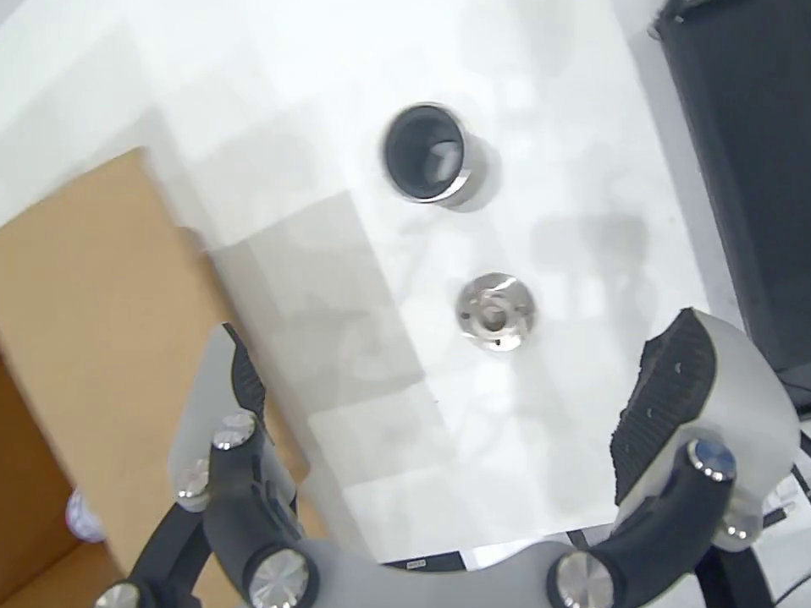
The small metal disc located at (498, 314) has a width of 0.06 m.
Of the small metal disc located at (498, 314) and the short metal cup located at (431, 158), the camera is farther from the small metal disc.
